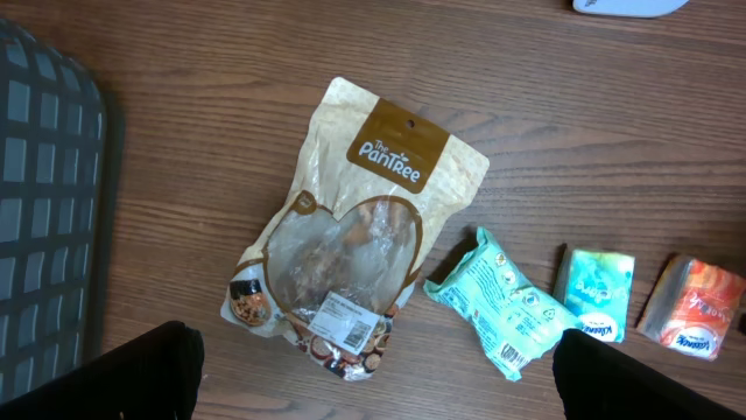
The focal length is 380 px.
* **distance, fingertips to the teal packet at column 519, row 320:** 25.3cm
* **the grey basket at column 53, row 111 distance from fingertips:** 28.0cm
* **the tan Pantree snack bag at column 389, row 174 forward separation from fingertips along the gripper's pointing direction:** 21.7cm
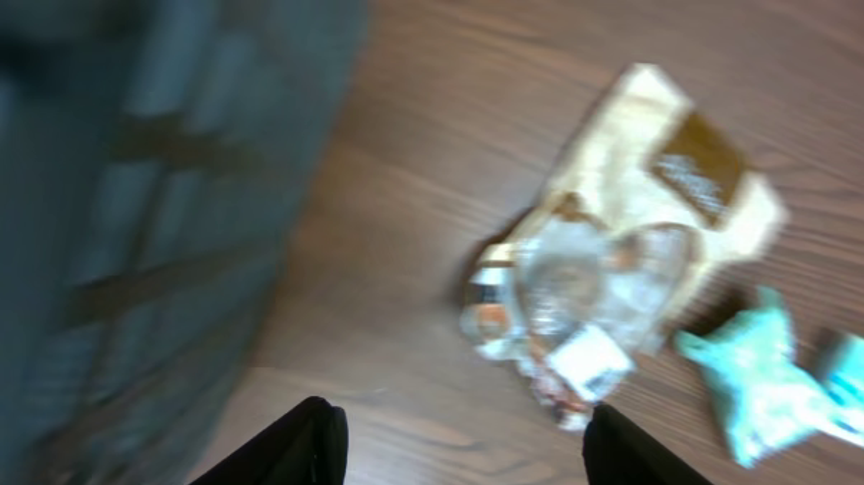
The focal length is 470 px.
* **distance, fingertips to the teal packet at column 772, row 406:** 33.5cm
